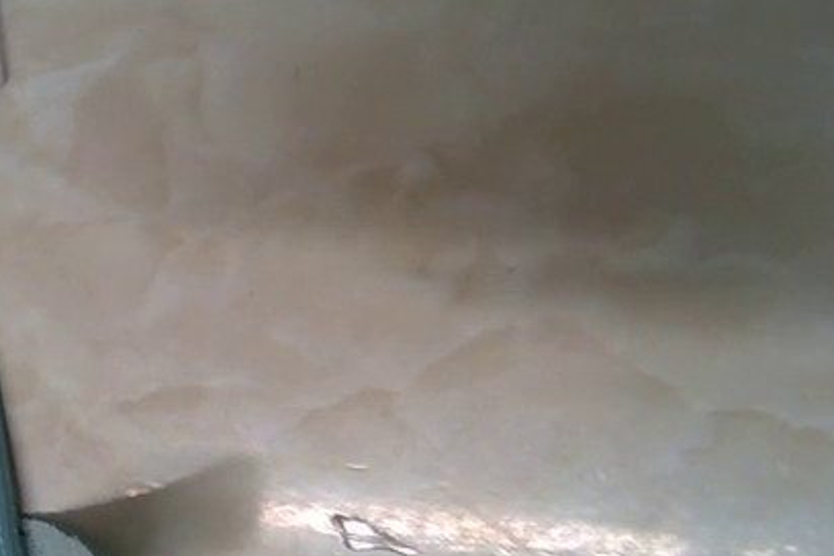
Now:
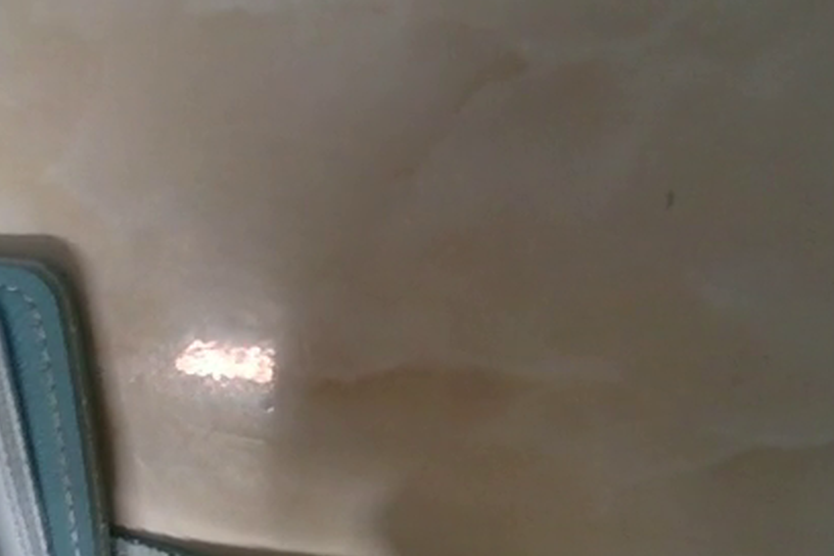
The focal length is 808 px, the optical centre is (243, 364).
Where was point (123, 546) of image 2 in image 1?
[27, 523]
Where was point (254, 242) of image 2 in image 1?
[81, 332]
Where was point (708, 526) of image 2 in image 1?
[306, 452]
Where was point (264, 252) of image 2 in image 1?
[86, 336]
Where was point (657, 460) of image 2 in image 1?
[276, 421]
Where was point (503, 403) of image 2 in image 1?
[206, 401]
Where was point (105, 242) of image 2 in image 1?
[7, 339]
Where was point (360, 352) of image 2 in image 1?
[137, 383]
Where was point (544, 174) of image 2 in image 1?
[199, 288]
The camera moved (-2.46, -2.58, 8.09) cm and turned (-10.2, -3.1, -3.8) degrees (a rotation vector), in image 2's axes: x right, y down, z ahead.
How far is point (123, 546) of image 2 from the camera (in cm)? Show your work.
In image 1: (27, 523)
Lens distortion: small
Without the rotation = (27, 523) rotated by (10.2, 3.1, 3.8) degrees = (72, 363)
Parallax in y = 363 − 546 = -183 px
Pixels from centre = 363 − 364 = -1 px
Depth = (focal length × move down − pixels from centre × move ahead) ÷ parallax = (808 × (-2.58) − (-1) × 8.09) ÷ (-183) = (-2084.64 − (-8.09)) ÷ (-183) = -2076.55 ÷ (-183) = 11.3 cm
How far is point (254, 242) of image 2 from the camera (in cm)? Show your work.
In image 1: (81, 332)
Lens distortion: small
Without the rotation = (81, 332) rotated by (10.2, 3.1, 3.8) degrees = (130, 177)
Parallax in x = 130 − 254 = -124 px
Pixels from centre = 130 − 243 = -113 px
Depth = (focal length × move right − pixels from centre × move ahead) ÷ parallax = (808 × (-2.46) − (-113) × 8.09) ÷ (-124) = (-1987.68 − (-914.17)) ÷ (-124) = -1073.51 ÷ (-124) = 8.7 cm
